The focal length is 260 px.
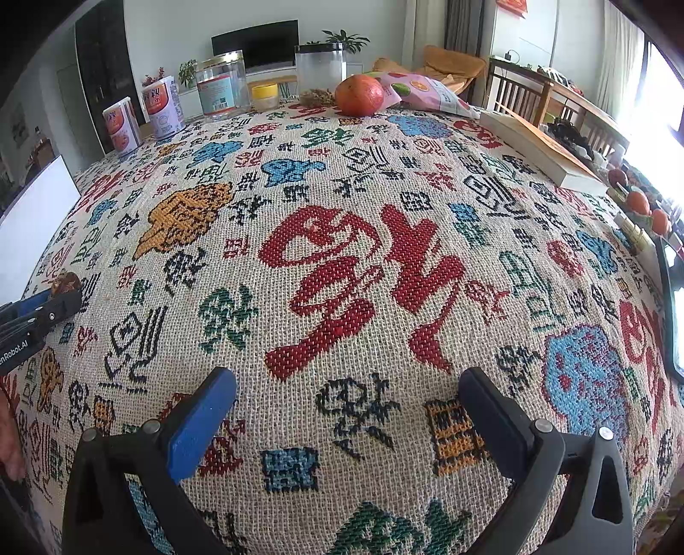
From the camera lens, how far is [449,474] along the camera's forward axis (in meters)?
0.083

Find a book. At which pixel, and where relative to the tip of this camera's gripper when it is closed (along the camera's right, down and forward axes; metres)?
(539, 150), offset (0.253, -0.225, 0.108)

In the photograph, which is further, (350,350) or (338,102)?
(338,102)

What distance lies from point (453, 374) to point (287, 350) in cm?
7.8

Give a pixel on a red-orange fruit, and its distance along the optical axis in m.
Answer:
(359,95), 0.271 m

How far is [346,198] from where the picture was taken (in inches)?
7.17

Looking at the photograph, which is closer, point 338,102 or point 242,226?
point 242,226

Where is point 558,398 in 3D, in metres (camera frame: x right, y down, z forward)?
(0.111, 0.055, 0.096)

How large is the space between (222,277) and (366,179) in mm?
128

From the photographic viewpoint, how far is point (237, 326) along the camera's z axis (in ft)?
0.412

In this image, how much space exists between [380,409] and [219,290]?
0.347 ft

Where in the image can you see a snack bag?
[428, 92]

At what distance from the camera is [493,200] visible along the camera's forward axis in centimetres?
19.3

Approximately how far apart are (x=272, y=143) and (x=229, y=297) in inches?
8.50

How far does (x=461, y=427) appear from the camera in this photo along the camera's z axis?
0.095 m

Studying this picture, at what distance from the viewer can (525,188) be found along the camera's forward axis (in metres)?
0.209

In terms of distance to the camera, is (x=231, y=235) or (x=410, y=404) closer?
(x=410, y=404)

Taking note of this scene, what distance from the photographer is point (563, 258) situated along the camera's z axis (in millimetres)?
153

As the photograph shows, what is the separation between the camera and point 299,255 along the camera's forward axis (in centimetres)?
15.2

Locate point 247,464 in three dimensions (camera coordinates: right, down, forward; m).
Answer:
(-0.041, 0.071, 0.087)
